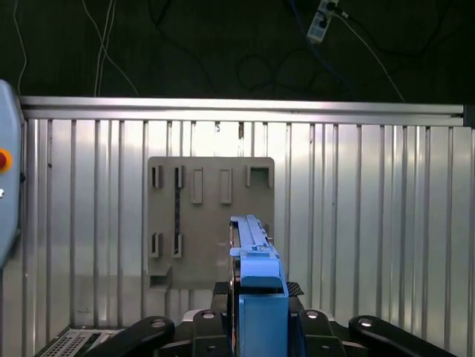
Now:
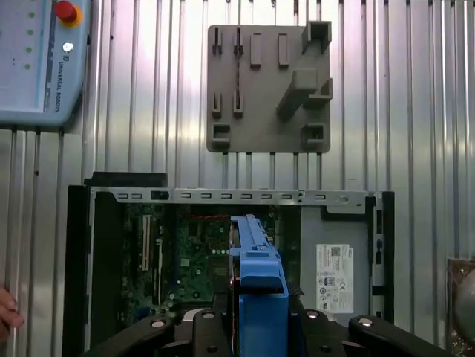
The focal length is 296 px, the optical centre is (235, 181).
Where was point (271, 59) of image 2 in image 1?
[213, 195]
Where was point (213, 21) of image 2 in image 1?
[153, 151]
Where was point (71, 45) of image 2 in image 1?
[2, 191]
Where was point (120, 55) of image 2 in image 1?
[58, 186]
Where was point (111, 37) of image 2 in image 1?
[49, 165]
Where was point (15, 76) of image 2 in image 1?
out of view
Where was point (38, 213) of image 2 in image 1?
out of view
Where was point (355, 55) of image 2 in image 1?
[303, 183]
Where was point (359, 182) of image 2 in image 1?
hidden
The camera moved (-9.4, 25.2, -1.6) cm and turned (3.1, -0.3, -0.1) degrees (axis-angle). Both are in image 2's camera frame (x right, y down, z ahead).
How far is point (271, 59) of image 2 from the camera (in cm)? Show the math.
In image 1: (213, 195)
Lens distortion: small
Without the rotation = (213, 195) rotated by (-3.1, 0.3, 0.1) degrees = (214, 211)
Shift in y = 211 - 59 = 152 px
Pixels from centre = 211 - 181 = 30 px
Depth = (focal length × move down - pixels from centre × move ahead) / shift = (296 × 25.2 - 30 × (-1.6)) / 152 = (7459.2 - (-48)) / 152 = 7507.2 / 152 = 49.4 cm
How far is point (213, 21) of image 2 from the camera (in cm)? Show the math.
In image 1: (153, 151)
Lens distortion: small
Without the rotation = (153, 151) rotated by (-3.1, 0.3, 0.1) degrees = (155, 167)
Shift in y = 167 - 21 = 146 px
Pixels from centre = 167 - 181 = -14 px
Depth = (focal length × move down - pixels from centre × move ahead) / shift = (296 × 25.2 - (-14) × (-1.6)) / 146 = (7459.2 - 22.4) / 146 = 7436.8 / 146 = 50.9 cm
